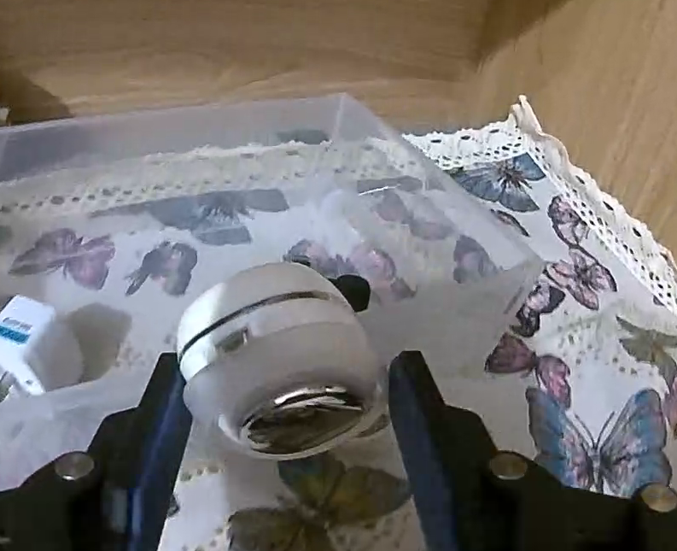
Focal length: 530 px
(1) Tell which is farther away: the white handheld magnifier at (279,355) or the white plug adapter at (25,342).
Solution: The white plug adapter
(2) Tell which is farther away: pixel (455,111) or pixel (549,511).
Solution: Pixel (455,111)
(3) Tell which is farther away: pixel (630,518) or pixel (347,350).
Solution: Pixel (347,350)
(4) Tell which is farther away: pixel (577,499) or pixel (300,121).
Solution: Pixel (300,121)
